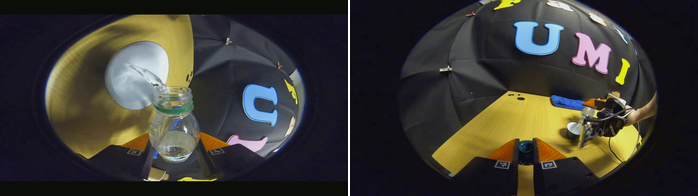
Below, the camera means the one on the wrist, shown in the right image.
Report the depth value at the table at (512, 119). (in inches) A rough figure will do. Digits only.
15

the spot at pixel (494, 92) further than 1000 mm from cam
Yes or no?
no

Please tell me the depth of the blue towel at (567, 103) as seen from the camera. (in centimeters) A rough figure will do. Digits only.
62

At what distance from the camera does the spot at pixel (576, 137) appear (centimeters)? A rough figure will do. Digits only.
27

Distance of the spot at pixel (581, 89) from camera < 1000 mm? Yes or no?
yes

